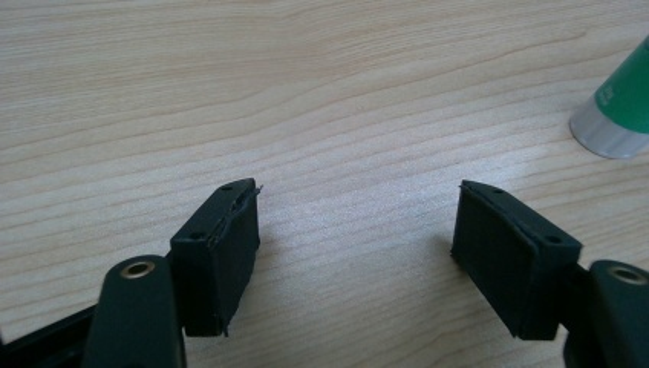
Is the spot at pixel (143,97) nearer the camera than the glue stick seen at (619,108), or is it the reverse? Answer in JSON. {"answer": "glue stick seen at (619,108)"}
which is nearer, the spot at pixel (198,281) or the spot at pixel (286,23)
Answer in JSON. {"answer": "spot at pixel (198,281)"}
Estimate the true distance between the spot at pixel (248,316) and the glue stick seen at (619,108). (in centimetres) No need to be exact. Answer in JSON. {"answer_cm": 14}
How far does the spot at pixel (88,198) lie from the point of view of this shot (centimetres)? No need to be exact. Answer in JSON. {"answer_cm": 12}
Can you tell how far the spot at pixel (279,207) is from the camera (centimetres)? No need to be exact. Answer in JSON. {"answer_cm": 11}
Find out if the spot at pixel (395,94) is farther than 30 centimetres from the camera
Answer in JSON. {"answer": false}
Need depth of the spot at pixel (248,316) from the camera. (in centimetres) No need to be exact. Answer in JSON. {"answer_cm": 10}
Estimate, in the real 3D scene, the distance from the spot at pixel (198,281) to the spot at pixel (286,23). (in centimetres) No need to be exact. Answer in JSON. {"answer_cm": 14}
